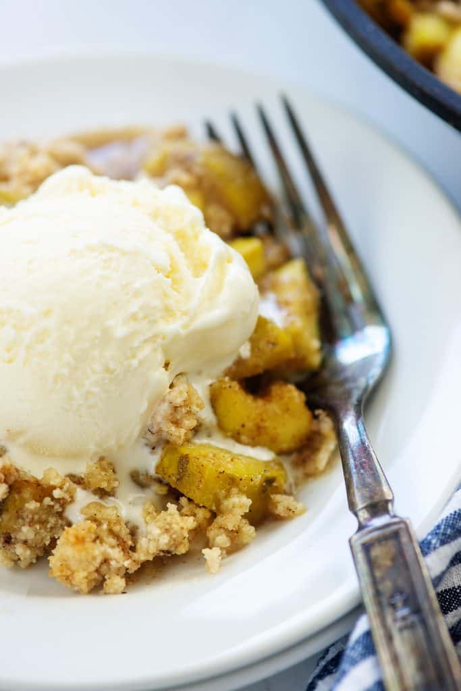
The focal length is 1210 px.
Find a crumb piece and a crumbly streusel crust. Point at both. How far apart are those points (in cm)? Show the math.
Crumb piece: at (94, 551), depth: about 22.7 cm
Crumbly streusel crust: at (175, 413), depth: about 24.0 cm
Difference in the image plane: about 2.9 cm
Depth difference = 24.0 - 22.7 = 1.3 cm
Straight-line distance = sqrt(difference in the image plane^2 + depth difference^2) = sqrt(2.9^2 + 1.3^2) = 3.2 cm
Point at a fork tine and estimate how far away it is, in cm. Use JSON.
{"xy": [316, 250], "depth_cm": 29.3}
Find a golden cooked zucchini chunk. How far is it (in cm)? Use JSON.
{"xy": [212, 182], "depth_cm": 30.2}
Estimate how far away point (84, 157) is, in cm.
30.6
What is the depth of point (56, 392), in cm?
23.9
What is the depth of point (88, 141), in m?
0.318
